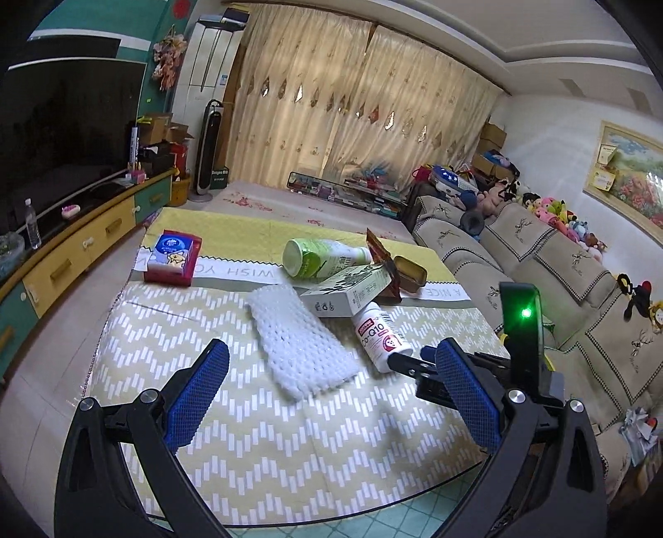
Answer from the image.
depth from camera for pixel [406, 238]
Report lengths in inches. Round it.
96 in
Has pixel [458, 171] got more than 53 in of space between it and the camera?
Yes
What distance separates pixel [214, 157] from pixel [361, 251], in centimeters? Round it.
264 cm
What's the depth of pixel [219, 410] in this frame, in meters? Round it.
0.21 m
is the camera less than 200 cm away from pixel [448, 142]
No
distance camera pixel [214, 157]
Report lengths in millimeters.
2347 mm
